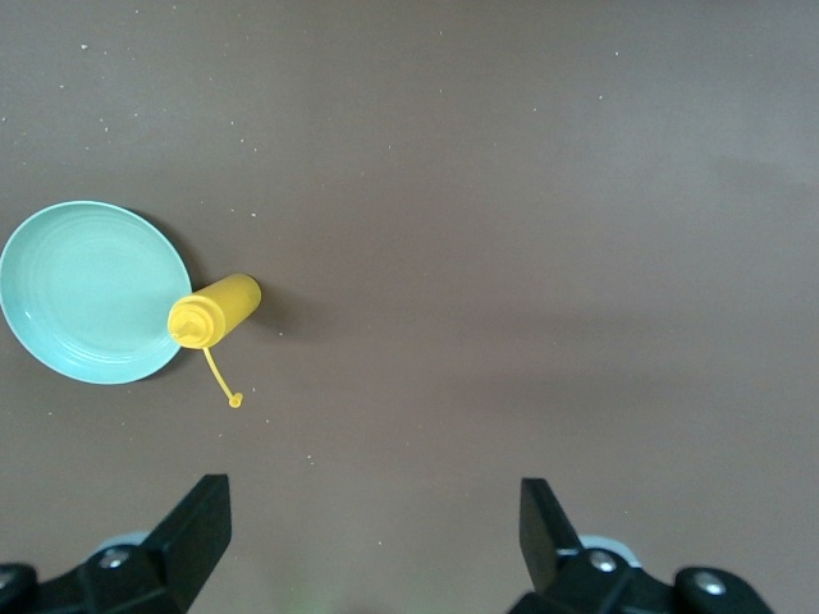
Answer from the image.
Where is the yellow squeeze bottle left-right relative to the gripper fingers, and how far? -> Should be 16.1 centimeters to the left.
What forward distance along the gripper's pointing direction separates the fingertips from the yellow squeeze bottle? -> 25.2 centimeters ahead.
How far should the fingers shift up or down, in the wrist frame, to be in line with the yellow squeeze bottle? -> Go 2.5 centimeters up.
